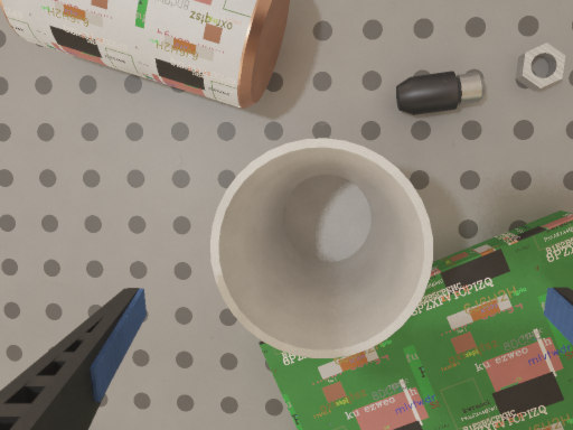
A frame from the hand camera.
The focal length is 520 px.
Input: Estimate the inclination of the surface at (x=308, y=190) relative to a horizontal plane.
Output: Around 0°.
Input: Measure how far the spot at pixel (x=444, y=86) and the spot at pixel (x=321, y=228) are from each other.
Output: Around 3.8 inches.
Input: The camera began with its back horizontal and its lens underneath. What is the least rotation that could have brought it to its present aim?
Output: Around 8°.
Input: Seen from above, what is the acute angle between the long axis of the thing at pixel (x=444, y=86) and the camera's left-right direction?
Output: Around 7°.
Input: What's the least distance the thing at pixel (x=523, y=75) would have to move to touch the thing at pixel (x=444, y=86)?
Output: Around 0.8 inches.
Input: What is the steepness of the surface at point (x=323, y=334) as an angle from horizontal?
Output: Around 84°.
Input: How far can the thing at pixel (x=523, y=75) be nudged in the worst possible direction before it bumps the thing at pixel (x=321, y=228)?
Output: Around 3.7 inches.
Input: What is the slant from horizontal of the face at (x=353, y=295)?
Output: Around 84°.
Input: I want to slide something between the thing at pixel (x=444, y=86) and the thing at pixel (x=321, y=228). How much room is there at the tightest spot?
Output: Around 1.6 inches.
